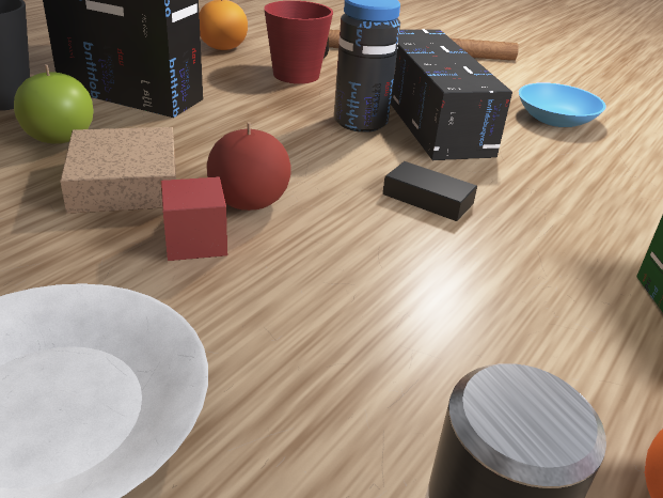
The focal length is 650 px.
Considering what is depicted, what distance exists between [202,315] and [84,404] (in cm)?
10.2

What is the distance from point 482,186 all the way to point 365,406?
12.26 inches

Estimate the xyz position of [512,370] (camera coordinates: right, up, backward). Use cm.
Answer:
(6.6, -4.4, -23.6)

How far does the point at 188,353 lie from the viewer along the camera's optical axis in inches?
15.40

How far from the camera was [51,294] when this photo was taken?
0.42m

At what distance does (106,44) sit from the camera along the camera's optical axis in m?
0.69

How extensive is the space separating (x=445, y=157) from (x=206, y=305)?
324mm

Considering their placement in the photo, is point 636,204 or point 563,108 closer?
point 636,204

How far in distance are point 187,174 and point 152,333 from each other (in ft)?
0.78

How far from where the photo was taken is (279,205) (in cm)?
57.6

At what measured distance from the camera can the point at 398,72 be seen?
74.7 cm

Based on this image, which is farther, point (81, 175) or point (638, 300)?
point (81, 175)

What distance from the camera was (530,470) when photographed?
20.2 centimetres

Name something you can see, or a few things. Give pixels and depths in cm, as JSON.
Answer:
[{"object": "block", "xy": [194, 218], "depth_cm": 48.2}, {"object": "plate", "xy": [40, 399], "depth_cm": 37.5}, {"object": "box", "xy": [117, 169], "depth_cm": 54.5}]

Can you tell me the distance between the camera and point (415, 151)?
2.247ft

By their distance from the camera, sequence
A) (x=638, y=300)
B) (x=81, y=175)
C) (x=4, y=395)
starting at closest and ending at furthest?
(x=4, y=395) → (x=638, y=300) → (x=81, y=175)

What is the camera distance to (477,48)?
935mm

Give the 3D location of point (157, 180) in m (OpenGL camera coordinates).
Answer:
(-0.146, 0.058, -0.543)
